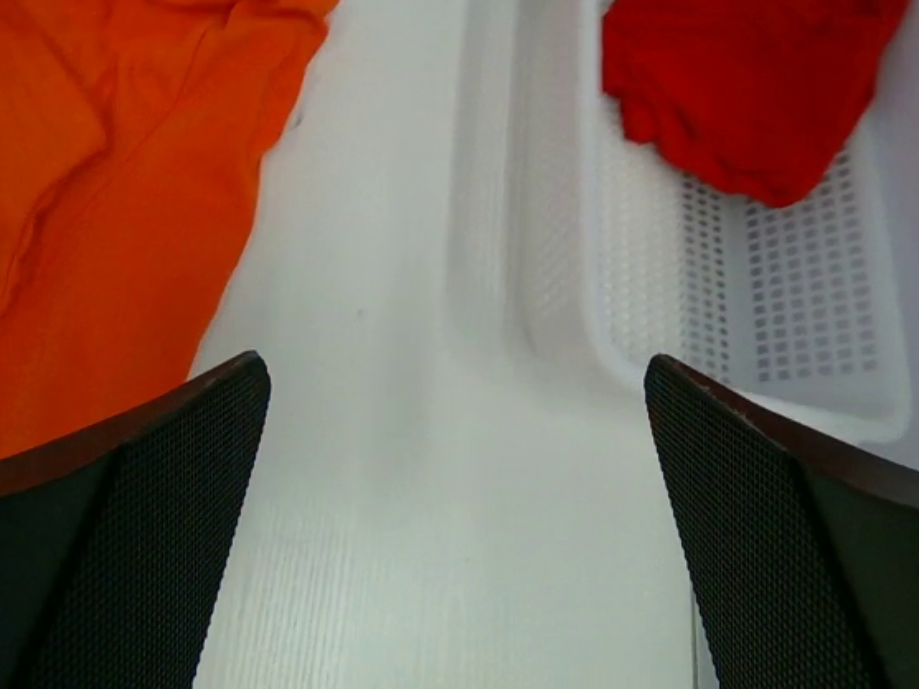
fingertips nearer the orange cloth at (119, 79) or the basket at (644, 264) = the orange cloth
